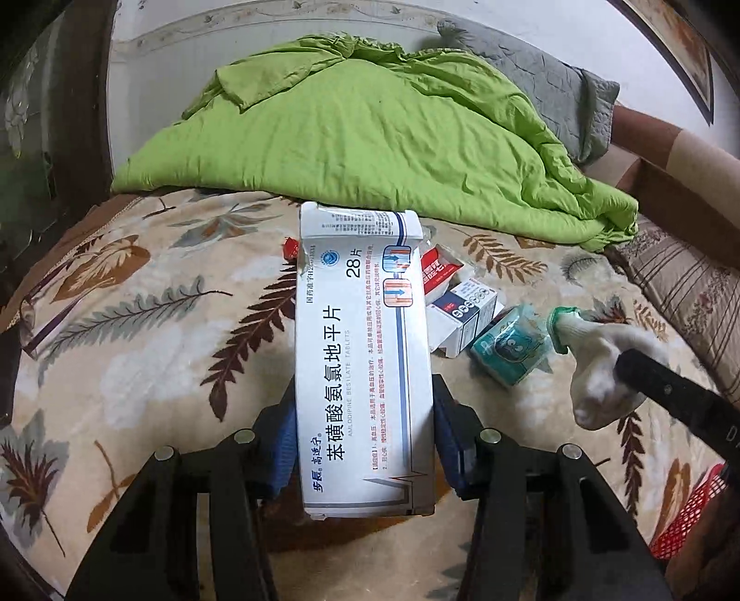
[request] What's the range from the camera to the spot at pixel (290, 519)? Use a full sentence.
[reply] The spot at pixel (290, 519) appears at a camera distance of 11.9 cm.
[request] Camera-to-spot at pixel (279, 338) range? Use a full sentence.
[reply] The distance from the camera to the spot at pixel (279, 338) is 22.7 cm.
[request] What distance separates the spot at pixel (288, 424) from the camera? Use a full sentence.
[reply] The spot at pixel (288, 424) has a depth from the camera of 8.7 cm.
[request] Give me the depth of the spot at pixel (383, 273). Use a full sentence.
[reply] Relative to the camera, the spot at pixel (383, 273) sits at a depth of 11.0 cm.
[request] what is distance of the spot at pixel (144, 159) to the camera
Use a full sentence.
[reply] The camera depth at the spot at pixel (144, 159) is 39.1 cm.
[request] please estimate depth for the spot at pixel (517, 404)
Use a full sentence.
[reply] The distance between the camera and the spot at pixel (517, 404) comes out to 20.2 cm.
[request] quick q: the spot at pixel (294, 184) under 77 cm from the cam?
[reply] yep
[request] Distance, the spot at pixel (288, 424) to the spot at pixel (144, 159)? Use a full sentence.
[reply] The segment joining the spot at pixel (288, 424) and the spot at pixel (144, 159) has a length of 63.5 cm.
